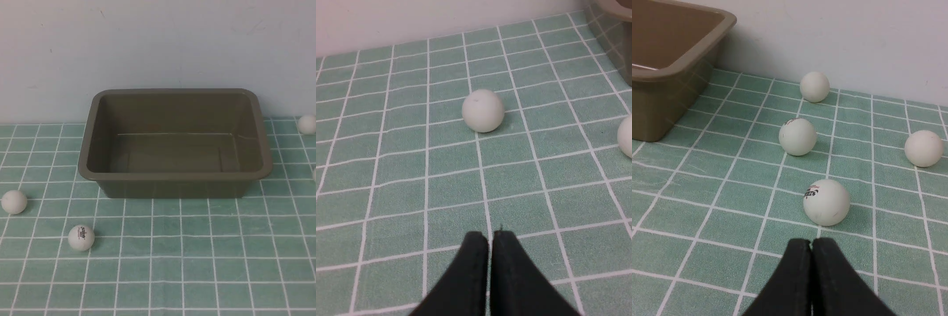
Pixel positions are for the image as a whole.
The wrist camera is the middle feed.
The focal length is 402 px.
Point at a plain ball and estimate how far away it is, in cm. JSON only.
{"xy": [482, 110], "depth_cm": 36.5}
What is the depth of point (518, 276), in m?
0.088
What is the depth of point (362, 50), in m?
0.564
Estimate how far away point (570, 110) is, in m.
0.392
